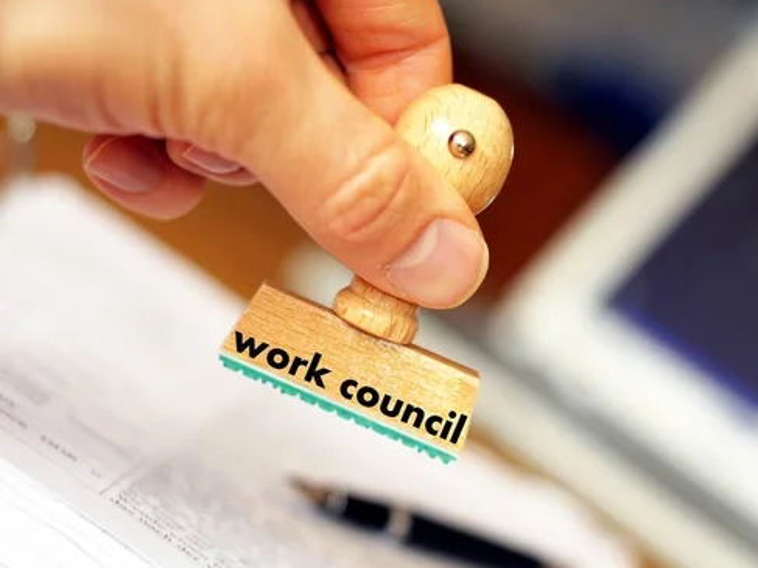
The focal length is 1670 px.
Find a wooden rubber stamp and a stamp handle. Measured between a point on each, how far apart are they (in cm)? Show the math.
Wooden rubber stamp: at (379, 321), depth ≈ 31.1 cm
Stamp handle: at (453, 156), depth ≈ 30.5 cm
Gap across the image ≈ 3.3 cm
Depth gap = 31.1 - 30.5 = 0.6 cm
Distance = √(gap across the image² + depth gap²) = √(3.3² + 0.6²) = 3.4 cm
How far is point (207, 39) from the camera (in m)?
0.28
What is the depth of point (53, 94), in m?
0.30
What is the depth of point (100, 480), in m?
0.32
